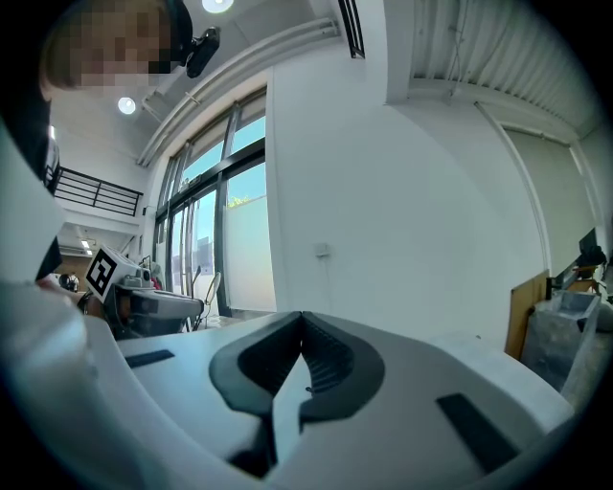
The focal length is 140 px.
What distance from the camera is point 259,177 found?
1616mm

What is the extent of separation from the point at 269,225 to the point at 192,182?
2.03 metres

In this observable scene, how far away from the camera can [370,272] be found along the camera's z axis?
80.2cm

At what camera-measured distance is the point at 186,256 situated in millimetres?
1847

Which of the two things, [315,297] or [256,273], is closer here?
[315,297]

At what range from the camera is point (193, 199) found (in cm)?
198.9

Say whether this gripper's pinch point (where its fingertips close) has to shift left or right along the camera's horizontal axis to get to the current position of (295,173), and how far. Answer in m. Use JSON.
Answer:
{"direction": "left", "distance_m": 0.072}

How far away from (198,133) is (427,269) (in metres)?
4.66

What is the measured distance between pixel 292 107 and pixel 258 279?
6.002 feet

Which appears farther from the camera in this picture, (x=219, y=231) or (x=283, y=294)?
(x=219, y=231)

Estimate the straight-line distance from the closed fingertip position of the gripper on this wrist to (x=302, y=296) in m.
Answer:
0.86

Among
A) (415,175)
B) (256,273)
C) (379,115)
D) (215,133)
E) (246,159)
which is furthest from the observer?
(215,133)

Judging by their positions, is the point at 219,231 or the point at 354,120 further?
the point at 219,231

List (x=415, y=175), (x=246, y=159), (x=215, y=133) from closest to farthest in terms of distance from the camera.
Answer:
(x=415, y=175) → (x=246, y=159) → (x=215, y=133)

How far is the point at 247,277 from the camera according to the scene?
4.775 feet

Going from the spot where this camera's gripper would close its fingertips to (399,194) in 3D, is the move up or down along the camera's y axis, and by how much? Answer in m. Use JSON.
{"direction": "up", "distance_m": 0.348}

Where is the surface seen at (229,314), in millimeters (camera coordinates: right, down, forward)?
(-892, 852, 1472)

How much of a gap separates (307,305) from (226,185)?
1857 mm

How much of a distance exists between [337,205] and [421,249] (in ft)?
1.93

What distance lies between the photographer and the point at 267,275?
1.37m

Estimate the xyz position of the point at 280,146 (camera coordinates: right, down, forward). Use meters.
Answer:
(-0.226, -0.839, 1.136)

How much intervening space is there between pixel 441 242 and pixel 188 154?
441.4 centimetres

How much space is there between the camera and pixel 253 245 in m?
1.47

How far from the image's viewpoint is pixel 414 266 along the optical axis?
0.72 metres

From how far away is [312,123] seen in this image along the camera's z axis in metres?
1.06

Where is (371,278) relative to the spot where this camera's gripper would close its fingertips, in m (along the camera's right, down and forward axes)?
(0.392, 0.162, 0.690)

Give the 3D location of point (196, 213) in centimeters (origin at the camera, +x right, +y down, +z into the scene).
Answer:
(-169.4, -43.2, 192.1)
